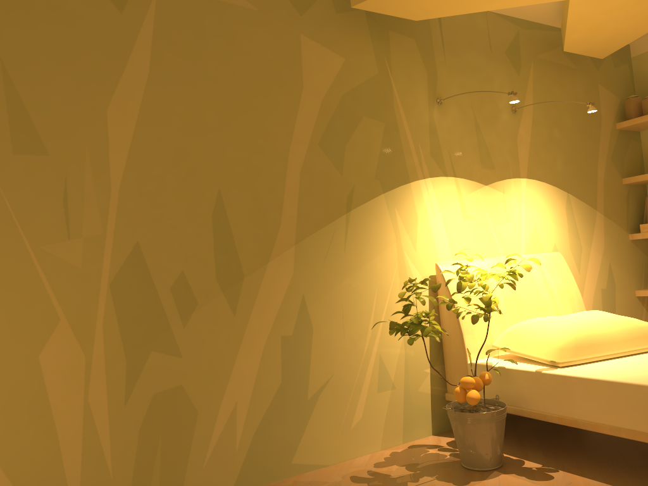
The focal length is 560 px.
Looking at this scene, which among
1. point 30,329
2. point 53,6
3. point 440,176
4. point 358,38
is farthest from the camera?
point 440,176

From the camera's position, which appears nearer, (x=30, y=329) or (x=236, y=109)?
(x=30, y=329)

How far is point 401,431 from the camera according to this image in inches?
111

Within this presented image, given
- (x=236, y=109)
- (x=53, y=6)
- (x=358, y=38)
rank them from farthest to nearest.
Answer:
(x=358, y=38), (x=236, y=109), (x=53, y=6)

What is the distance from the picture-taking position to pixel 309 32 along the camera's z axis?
275 centimetres

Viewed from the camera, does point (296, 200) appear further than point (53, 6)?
Yes

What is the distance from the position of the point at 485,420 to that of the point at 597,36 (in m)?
2.42

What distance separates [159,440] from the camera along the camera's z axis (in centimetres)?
222

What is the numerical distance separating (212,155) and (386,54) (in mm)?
1175

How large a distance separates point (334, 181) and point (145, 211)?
927 mm

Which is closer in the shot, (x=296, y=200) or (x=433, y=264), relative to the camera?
(x=296, y=200)

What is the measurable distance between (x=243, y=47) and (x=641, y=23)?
2314 millimetres

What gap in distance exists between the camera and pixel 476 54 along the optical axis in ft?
11.0

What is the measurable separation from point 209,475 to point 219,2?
2.04 metres

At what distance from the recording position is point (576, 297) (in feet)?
11.0

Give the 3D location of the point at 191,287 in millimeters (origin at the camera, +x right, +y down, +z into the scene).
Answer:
(-552, 186, 2335)

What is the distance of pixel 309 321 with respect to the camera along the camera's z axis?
8.55 feet

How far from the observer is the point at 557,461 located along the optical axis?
94.5 inches

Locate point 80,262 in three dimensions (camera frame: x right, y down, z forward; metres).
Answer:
(-0.92, 0.07, 2.13)

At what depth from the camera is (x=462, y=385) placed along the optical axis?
2380mm

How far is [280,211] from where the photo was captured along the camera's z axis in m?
2.58

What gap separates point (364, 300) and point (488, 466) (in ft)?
3.02

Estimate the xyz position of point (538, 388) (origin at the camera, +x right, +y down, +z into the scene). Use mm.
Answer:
(934, 634, 2439)
